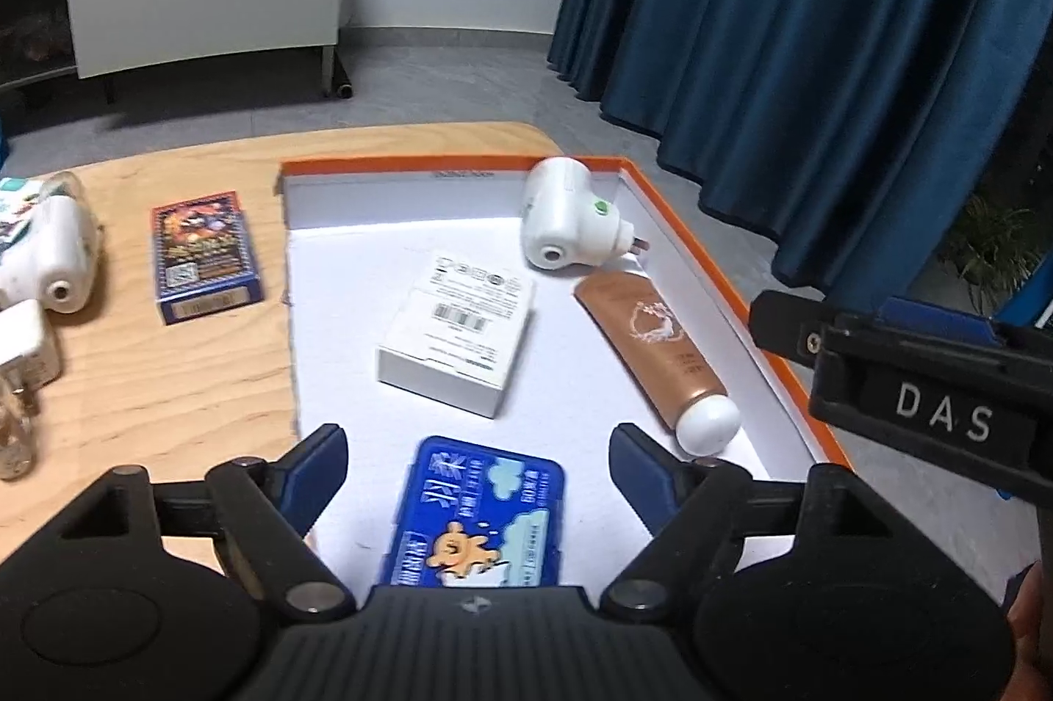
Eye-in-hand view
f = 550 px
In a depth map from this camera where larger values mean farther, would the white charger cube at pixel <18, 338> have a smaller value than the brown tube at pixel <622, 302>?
yes
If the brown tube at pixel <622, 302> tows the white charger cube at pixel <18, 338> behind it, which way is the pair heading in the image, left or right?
right
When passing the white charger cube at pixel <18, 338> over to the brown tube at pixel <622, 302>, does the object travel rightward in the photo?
yes
